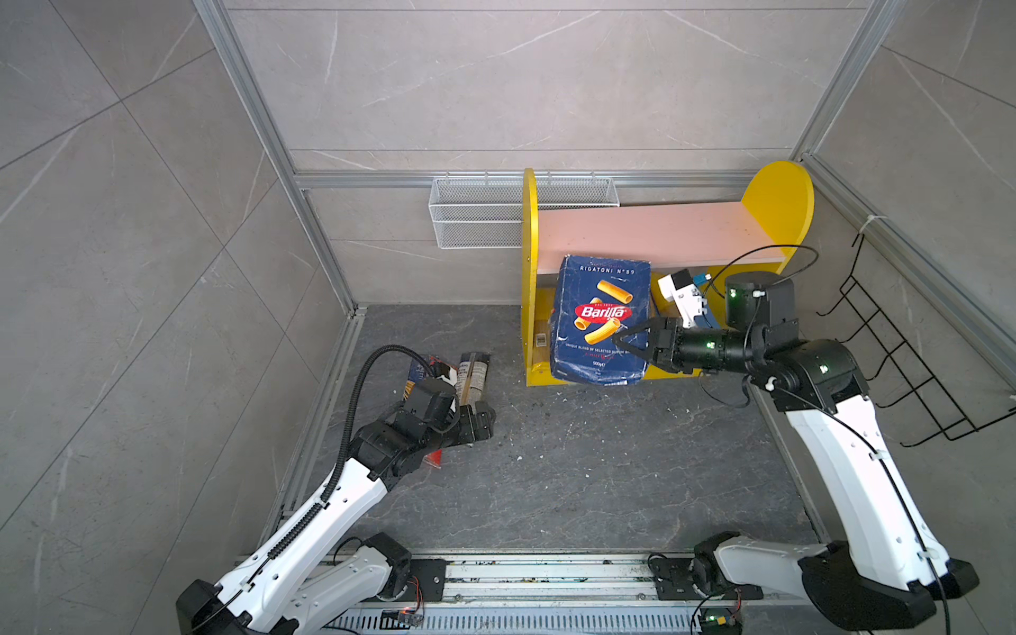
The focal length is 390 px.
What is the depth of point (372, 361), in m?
0.563
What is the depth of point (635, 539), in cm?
80.1
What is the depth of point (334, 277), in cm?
113.7
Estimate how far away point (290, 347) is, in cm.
96.2
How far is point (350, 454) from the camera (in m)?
0.496
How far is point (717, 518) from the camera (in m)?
0.828
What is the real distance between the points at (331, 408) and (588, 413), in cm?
66.7
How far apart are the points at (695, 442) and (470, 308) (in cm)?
73.1
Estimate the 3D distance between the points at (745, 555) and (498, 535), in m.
0.451
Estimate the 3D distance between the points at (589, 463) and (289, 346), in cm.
78.4
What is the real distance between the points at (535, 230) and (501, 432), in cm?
51.1
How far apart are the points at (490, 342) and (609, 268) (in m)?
0.566
